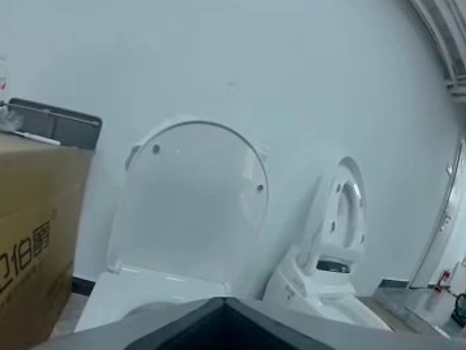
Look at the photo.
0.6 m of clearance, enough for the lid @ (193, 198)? Yep.
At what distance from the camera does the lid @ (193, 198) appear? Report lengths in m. 0.46
